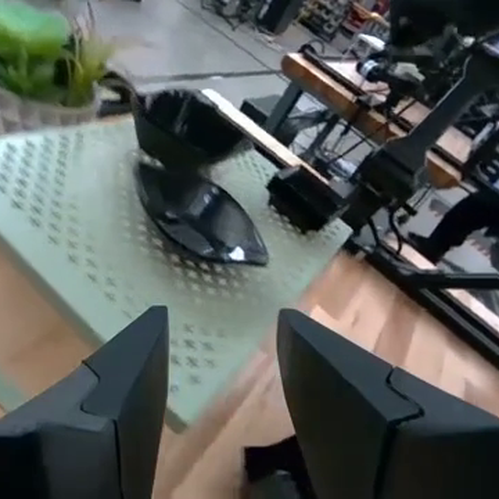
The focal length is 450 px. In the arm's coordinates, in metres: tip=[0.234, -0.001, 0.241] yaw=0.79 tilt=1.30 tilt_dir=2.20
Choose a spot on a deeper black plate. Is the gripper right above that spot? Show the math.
Deeper black plate: pixel (201, 219)
Going straight down, the gripper lands: below the picture
Gap right in the picture ≈ 0.039 m
Gap up in the picture ≈ 0.174 m
Picture right, in the arm's axes = (cos(yaw), sin(yaw)) = (cos(0.79), sin(0.79)) = (0.704, 0.710)
Picture up, in the arm's axes = (-sin(yaw), cos(yaw)) = (-0.710, 0.704)
Move = gap right × picture right + gap up × picture up = 0.039 × (0.704, 0.710) + 0.174 × (-0.710, 0.704) = (-0.096, 0.150) m
New position = tip + move = (0.234, -0.001) + (-0.096, 0.150) = (0.138, 0.149) m
Distance to move = √((-0.096)² + 0.150²) = 0.178 m
Lined up (within 0.02 m)? 0.178 ≥ 0.02, so no
